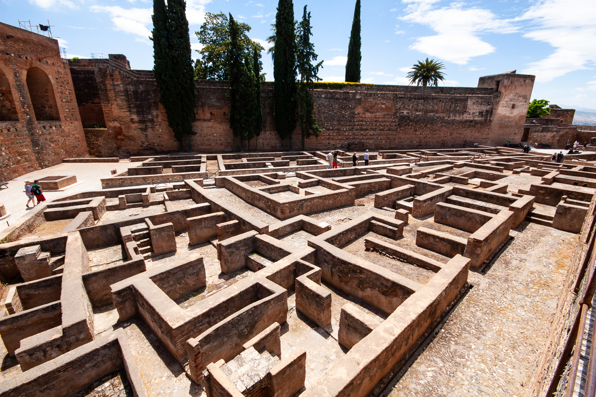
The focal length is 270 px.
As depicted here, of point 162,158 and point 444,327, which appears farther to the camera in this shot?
point 162,158

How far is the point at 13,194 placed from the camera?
10.8 meters

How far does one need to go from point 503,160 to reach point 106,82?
26.6m

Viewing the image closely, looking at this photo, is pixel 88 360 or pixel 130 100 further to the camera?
pixel 130 100

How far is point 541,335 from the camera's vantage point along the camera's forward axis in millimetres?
4258

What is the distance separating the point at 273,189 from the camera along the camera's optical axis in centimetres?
1110

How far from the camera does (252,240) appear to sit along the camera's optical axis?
680 cm

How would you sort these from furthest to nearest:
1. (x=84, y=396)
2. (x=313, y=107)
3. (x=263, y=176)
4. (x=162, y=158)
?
1. (x=313, y=107)
2. (x=162, y=158)
3. (x=263, y=176)
4. (x=84, y=396)

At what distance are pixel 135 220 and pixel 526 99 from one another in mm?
32611

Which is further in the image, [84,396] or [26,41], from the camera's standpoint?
[26,41]

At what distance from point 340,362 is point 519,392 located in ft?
7.73

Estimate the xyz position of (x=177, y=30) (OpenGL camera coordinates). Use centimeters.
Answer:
(-781, 1086, -1733)

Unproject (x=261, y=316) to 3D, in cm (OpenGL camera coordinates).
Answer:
(-61, -197, -445)

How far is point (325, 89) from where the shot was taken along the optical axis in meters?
23.3

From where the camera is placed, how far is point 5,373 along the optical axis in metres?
4.21

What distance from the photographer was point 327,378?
119 inches

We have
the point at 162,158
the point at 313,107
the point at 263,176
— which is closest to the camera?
the point at 263,176

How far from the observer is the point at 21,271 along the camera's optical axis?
19.4 ft

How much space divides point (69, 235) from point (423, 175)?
13.6 meters

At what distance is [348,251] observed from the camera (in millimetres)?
6586

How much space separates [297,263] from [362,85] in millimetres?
22815

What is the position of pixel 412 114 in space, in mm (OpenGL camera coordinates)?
(10437, 7642, -24344)

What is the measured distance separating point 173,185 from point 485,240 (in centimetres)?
1138
